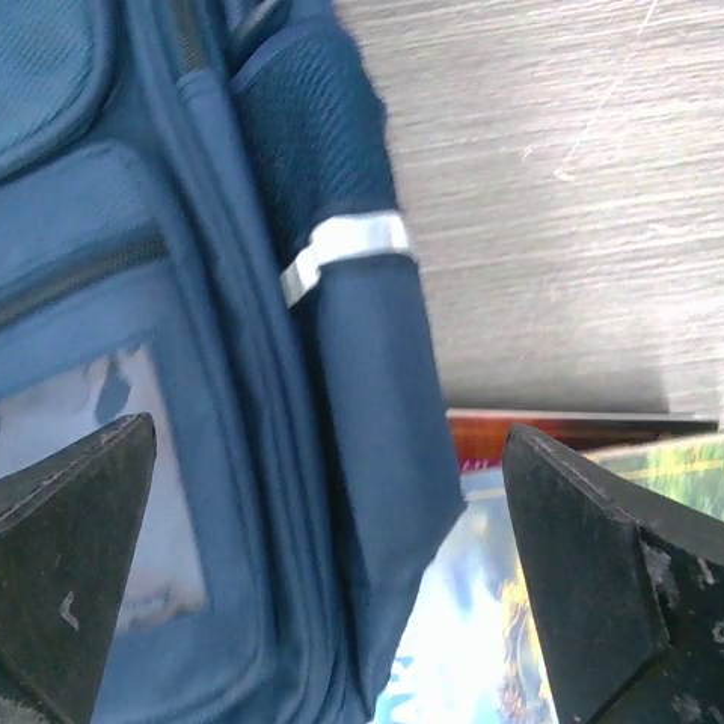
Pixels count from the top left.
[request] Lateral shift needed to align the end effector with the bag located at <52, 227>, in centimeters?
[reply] left by 9.2 cm
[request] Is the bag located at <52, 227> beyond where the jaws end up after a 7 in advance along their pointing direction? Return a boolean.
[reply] false
